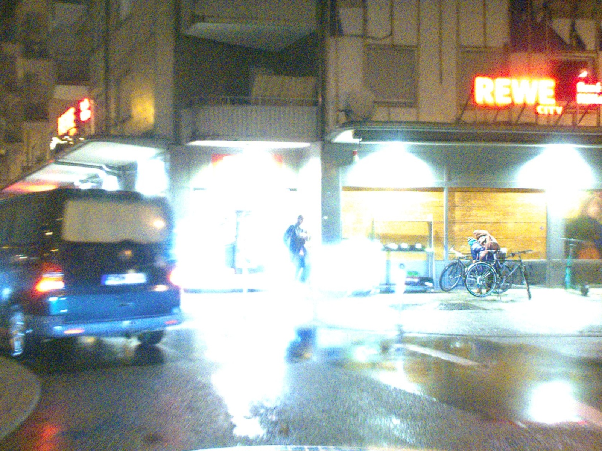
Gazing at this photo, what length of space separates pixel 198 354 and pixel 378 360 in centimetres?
444

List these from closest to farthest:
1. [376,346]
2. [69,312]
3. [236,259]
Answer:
[69,312]
[376,346]
[236,259]

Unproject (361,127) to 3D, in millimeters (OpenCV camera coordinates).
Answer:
(1293, -2008, 13055)

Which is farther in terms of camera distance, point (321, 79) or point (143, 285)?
point (321, 79)

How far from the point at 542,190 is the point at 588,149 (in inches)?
63.0

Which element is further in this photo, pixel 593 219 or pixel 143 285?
pixel 593 219

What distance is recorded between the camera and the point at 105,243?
266 inches

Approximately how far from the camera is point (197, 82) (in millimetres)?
15675

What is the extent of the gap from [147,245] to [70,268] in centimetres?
91

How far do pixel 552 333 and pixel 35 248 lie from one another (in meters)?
7.25

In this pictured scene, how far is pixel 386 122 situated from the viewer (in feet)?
42.4

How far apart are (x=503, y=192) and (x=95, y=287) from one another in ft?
37.6

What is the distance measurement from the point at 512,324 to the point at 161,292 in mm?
5676

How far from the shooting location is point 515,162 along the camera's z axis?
15402 millimetres

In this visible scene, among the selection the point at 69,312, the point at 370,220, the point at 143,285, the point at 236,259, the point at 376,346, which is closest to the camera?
the point at 69,312

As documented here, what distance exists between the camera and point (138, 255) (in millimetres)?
6950

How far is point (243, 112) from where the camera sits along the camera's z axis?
1474 cm

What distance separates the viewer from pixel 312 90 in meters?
15.0

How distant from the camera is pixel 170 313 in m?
7.17

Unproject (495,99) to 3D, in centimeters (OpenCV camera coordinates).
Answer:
(423, -263, 1331)

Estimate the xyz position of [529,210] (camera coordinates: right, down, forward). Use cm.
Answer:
(576, -37, 1545)

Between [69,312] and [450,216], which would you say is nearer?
[69,312]

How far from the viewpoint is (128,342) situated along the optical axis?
6843mm
